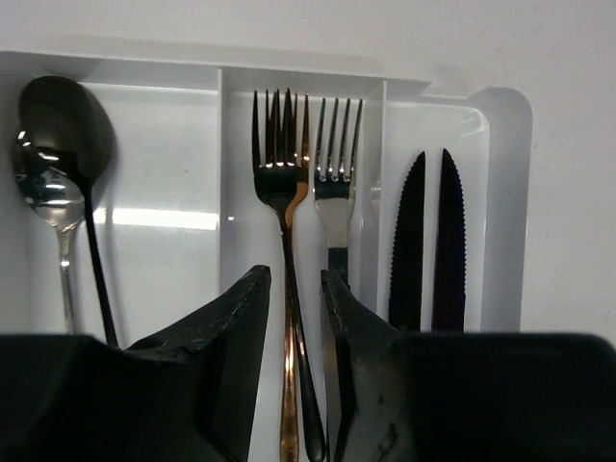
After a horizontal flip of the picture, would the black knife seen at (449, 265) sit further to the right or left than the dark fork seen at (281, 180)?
Left
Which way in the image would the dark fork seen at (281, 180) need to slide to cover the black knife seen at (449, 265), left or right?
Right
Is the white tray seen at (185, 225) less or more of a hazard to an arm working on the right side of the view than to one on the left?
Less
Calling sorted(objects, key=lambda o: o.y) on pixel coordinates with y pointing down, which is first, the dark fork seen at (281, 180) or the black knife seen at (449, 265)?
The dark fork
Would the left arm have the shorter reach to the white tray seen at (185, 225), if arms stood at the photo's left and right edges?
Yes
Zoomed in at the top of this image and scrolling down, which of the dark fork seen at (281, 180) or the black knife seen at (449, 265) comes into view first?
The dark fork
